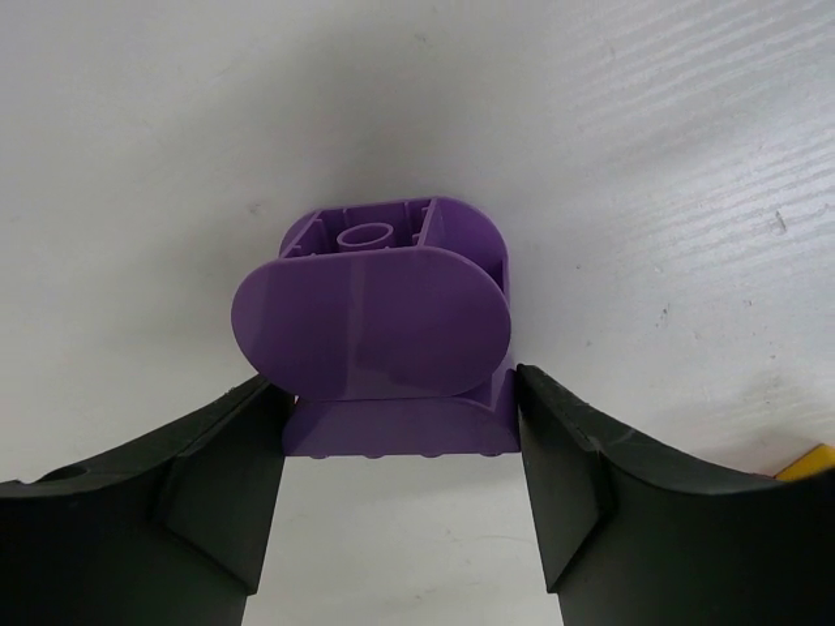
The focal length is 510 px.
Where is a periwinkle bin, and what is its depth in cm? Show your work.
Pixel: (375, 318)
Edge pixels: (237, 340), (509, 323)
Apparent size = sqrt((509 - 237)^2 + (340 - 323)^2) = 273 px
Actual size: about 5.6 cm
Depth = focal length * actual size / apparent size = 510 * 5.6 / 273 = 10.5 cm
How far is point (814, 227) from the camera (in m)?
0.120
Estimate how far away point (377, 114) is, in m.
0.122
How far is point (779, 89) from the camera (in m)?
0.106
